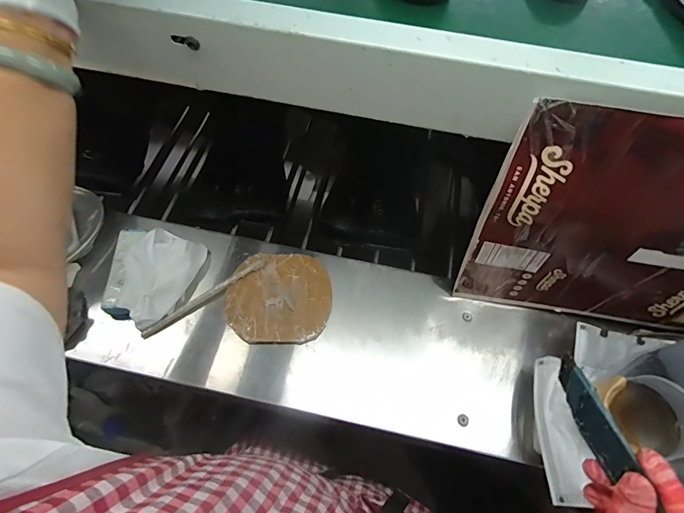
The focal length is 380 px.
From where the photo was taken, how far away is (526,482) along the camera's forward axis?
0.69m

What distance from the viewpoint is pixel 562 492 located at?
1.429ft

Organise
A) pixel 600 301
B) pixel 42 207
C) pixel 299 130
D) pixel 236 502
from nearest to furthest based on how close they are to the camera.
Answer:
pixel 236 502
pixel 42 207
pixel 600 301
pixel 299 130

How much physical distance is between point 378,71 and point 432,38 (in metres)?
0.05

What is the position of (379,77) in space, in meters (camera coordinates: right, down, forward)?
(0.036, -0.174, 0.373)

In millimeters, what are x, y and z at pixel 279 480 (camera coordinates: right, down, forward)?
(-52, 187, 320)

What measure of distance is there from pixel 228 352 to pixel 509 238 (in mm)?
881

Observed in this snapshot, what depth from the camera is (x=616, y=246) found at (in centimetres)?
44.3

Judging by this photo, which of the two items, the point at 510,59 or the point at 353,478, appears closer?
the point at 510,59

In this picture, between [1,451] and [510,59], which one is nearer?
[1,451]

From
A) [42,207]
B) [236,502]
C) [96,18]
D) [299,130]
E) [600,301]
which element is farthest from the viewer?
[299,130]

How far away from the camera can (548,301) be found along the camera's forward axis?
22.37 inches

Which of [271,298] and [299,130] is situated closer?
[271,298]

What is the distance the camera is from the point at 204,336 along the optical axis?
2.609 ft

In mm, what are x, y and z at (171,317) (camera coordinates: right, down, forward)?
(-248, 89, 556)

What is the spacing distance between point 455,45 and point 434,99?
0.05 m

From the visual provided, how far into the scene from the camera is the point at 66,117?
32.6 cm

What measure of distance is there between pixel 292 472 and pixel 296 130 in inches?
26.68

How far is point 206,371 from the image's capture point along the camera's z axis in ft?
2.64

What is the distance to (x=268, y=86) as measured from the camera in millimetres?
389

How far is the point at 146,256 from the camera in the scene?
0.56 metres

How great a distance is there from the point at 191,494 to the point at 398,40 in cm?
39.3

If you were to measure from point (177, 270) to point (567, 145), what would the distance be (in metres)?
0.52
